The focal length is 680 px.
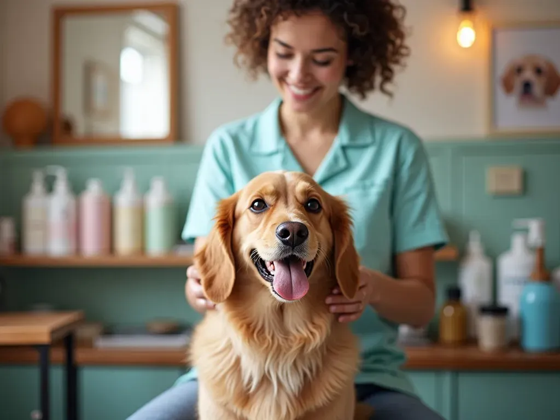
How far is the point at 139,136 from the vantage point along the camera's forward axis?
2.58m

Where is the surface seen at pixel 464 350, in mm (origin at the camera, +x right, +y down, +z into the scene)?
(604, 461, 2246)

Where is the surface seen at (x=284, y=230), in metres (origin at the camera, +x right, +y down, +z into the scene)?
(0.01, 0.03, 1.07)

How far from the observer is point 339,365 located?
1175mm

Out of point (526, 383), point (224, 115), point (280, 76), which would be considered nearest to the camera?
point (280, 76)

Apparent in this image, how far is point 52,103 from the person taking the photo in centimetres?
263

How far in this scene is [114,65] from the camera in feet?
8.50

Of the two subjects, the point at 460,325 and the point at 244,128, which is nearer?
the point at 244,128

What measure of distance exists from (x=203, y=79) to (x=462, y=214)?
108 cm

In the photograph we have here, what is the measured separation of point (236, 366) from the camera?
3.89 ft

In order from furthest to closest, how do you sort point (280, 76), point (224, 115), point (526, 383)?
1. point (224, 115)
2. point (526, 383)
3. point (280, 76)

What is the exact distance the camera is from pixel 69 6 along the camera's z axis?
2.61 metres

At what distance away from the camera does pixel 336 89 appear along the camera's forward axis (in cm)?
152

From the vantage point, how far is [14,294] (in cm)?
267

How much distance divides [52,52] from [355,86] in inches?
56.0

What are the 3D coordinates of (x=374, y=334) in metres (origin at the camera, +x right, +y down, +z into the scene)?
(0.20, 0.27, 1.48)

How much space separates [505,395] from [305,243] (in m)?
1.41

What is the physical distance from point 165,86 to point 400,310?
1497 mm

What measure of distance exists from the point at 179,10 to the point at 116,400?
143cm

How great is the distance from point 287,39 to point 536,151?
1.35 m

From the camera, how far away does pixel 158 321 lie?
255 cm

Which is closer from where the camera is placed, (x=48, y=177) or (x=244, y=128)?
(x=244, y=128)

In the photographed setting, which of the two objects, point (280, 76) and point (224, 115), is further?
point (224, 115)
